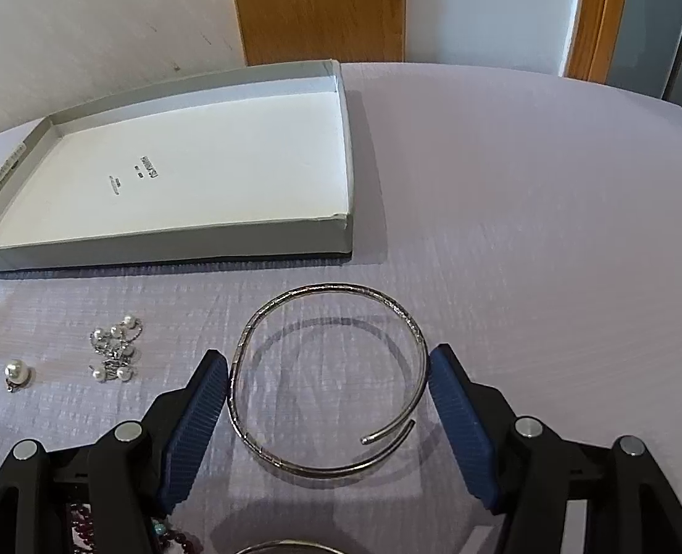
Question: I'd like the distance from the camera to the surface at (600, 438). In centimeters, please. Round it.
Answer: 12 centimetres.

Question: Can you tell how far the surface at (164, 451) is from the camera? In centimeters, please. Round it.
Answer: 7 centimetres.

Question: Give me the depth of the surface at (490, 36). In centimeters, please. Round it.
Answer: 32 centimetres.

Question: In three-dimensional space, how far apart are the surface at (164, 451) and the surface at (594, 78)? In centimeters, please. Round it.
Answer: 51 centimetres.

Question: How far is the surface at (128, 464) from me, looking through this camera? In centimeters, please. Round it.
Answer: 6 centimetres.

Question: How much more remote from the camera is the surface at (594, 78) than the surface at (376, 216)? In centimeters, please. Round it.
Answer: 13 centimetres.

